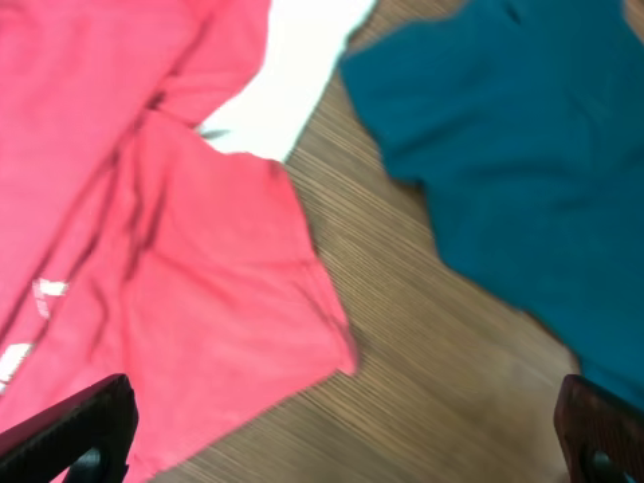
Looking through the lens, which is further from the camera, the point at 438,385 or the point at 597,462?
the point at 438,385

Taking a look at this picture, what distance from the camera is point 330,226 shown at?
0.939ft

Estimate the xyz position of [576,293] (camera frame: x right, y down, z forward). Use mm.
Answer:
(175, 36, 288)

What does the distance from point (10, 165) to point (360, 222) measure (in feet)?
0.67

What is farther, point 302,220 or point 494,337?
point 494,337

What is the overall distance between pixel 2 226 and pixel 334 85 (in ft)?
0.69

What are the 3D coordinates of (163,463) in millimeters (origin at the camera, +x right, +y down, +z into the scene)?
(-94, 131, 261)

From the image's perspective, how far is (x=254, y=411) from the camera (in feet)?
0.89

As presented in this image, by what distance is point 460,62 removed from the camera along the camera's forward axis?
0.27 m

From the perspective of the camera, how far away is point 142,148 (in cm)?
25.3

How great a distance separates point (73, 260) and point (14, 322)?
0.148 ft

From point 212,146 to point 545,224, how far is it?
0.22m

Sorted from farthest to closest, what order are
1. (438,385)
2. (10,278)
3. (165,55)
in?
(438,385)
(165,55)
(10,278)

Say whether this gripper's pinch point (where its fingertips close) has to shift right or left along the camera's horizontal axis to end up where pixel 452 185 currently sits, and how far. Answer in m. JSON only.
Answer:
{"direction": "right", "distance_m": 0.079}

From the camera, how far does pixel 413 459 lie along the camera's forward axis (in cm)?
28.1

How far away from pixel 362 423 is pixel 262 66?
237 millimetres

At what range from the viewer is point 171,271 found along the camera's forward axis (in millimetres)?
260

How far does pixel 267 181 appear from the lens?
10.15 inches

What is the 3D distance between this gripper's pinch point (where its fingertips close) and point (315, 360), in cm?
18.1

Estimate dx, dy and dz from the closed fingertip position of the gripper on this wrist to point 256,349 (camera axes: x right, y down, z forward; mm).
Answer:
(-45, 32, 175)

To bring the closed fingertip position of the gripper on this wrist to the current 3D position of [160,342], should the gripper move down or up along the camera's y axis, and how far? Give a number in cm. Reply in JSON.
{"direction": "down", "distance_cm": 2.6}

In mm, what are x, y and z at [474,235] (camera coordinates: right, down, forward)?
(102, -4, 284)

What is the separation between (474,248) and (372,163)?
0.09 m

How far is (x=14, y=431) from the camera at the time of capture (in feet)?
0.23

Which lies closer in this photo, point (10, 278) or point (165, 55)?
point (10, 278)

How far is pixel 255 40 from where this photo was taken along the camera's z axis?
0.28 m

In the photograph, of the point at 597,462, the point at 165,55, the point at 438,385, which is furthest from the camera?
the point at 438,385
